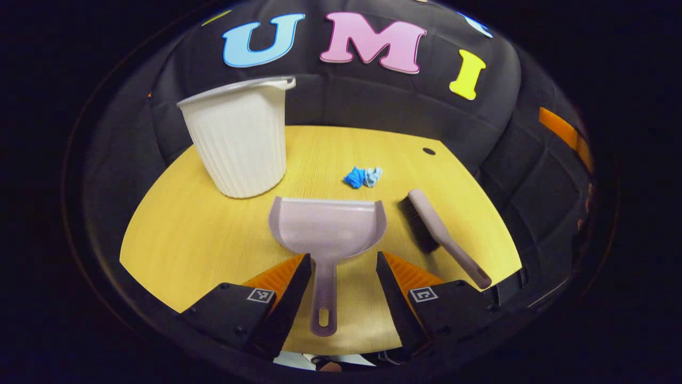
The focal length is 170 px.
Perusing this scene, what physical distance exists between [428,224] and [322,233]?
177 mm

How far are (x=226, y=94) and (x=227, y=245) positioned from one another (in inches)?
10.55

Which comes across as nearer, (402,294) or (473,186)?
(402,294)

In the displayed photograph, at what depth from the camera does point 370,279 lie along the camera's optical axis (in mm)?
225

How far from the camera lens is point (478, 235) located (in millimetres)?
303

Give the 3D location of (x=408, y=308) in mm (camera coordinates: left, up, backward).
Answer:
(-35, -67, -65)

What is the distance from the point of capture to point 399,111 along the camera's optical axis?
56.6cm

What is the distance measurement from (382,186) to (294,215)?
22.1cm

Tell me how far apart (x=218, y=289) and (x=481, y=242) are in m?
0.47

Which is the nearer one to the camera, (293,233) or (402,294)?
(402,294)

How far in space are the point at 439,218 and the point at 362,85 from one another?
551 millimetres

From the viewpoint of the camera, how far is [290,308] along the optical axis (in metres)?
0.08

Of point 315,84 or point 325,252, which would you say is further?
point 315,84

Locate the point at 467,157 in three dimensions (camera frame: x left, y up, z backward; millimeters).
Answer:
(-704, 240, -731)

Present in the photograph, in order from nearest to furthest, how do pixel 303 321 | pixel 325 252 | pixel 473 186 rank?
pixel 303 321 → pixel 325 252 → pixel 473 186

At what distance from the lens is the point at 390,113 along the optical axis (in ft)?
1.90

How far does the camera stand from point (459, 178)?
1.540ft

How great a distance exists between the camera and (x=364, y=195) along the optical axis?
36.9 centimetres

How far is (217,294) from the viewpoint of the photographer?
0.199 ft

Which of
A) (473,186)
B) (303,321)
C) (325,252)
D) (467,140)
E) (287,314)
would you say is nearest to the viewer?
(287,314)

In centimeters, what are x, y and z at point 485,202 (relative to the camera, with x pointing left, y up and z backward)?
(-45.9, -2.6, -39.4)

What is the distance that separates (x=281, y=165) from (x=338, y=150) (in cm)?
21.7

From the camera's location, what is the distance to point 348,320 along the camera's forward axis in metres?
0.17
